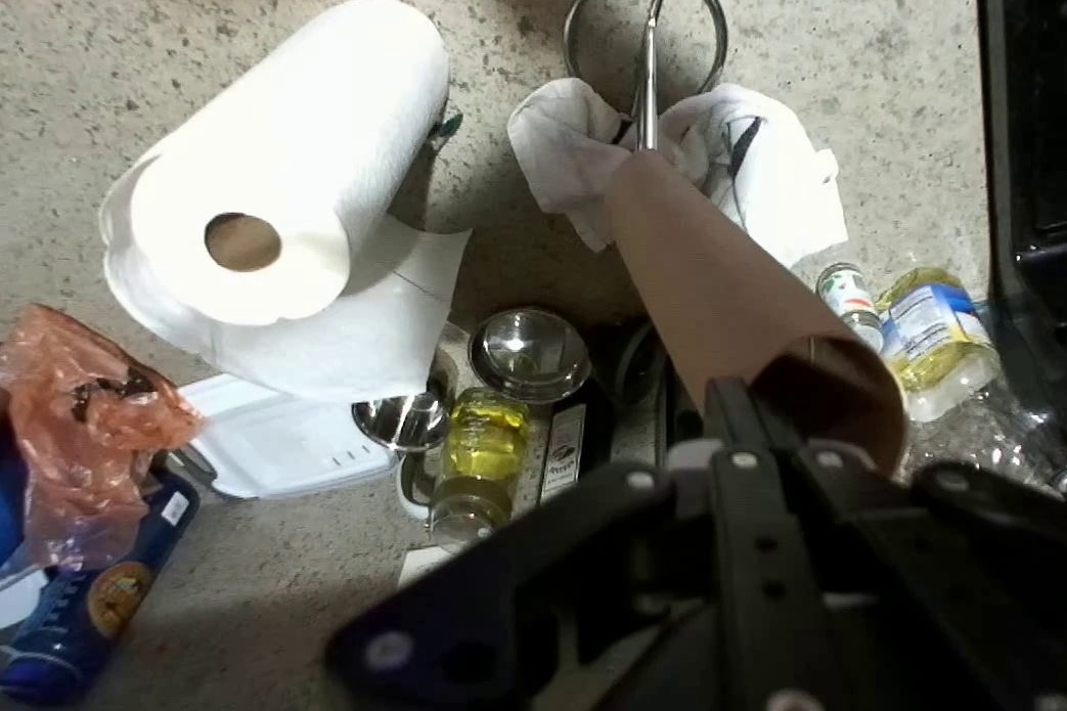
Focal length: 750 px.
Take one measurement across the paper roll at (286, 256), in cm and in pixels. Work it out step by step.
Physical size ≈ 22.2 cm
Endpoints: (263, 60), (303, 396)
Apparent size = √((303 - 263)² + (396 - 60)²) = 338 px
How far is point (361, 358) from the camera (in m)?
0.541
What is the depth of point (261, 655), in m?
0.770
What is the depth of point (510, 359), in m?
0.818
